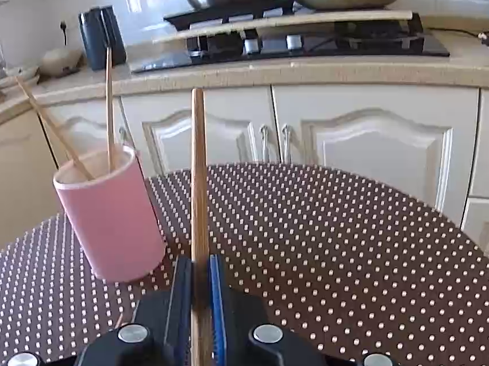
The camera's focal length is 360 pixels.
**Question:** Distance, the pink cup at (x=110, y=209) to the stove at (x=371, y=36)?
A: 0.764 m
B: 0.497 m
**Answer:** A: 0.764 m

